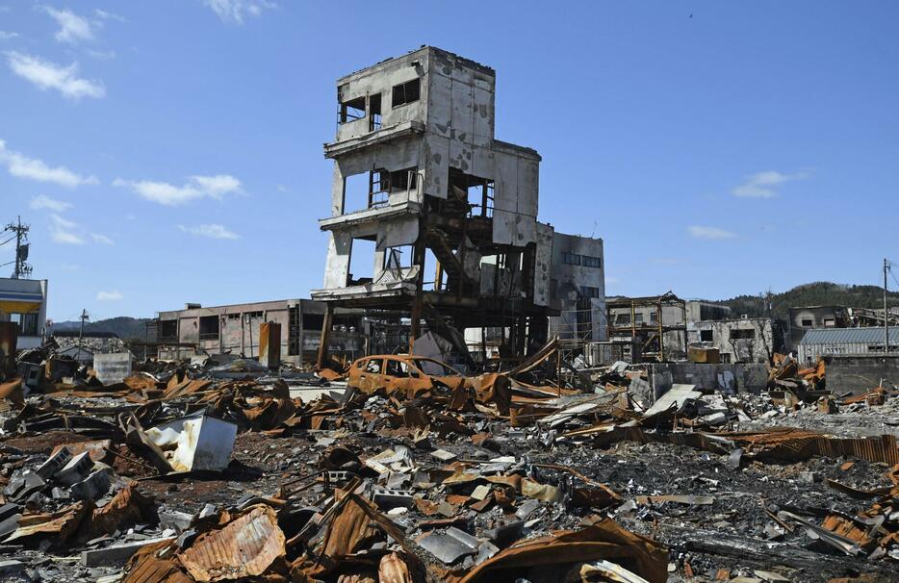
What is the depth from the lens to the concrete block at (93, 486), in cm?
683.0
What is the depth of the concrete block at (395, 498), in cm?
675.0
